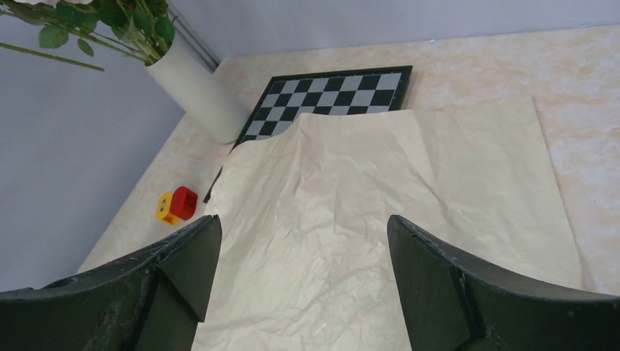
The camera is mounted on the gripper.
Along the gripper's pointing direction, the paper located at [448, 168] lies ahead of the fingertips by 0.201 m.
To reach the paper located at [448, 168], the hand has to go right.
